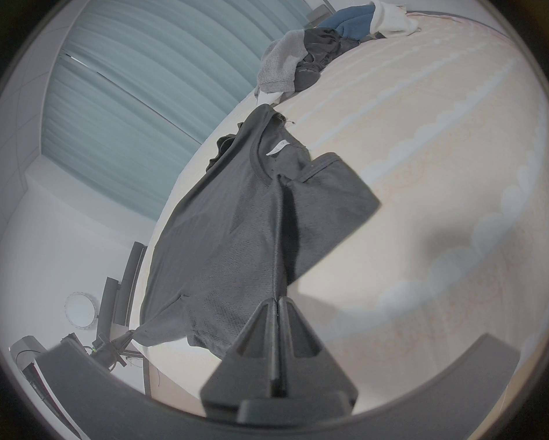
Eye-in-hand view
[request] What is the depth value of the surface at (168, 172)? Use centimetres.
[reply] 156.3cm
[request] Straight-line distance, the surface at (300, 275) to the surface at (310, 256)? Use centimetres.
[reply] 1.5cm
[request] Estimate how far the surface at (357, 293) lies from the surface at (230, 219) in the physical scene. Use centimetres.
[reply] 15.3cm
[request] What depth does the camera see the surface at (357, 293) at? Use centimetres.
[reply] 7.0cm
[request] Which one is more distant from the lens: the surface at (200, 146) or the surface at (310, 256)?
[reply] the surface at (200, 146)
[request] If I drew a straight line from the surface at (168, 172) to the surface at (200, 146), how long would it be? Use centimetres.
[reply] 55.6cm
